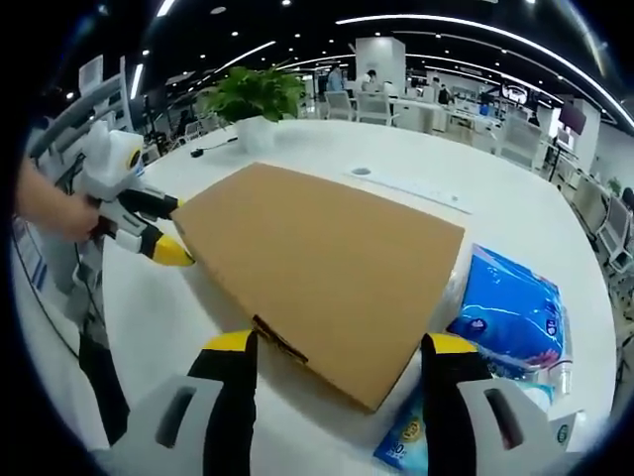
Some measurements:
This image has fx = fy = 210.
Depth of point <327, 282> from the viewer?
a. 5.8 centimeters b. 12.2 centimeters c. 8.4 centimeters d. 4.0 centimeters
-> b
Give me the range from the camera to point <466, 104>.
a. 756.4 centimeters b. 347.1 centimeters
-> b
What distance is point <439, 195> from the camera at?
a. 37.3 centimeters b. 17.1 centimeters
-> a
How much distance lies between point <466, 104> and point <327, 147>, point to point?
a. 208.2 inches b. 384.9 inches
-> a
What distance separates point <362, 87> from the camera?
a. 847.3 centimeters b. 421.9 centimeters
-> b
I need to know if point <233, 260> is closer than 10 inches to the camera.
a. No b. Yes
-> b
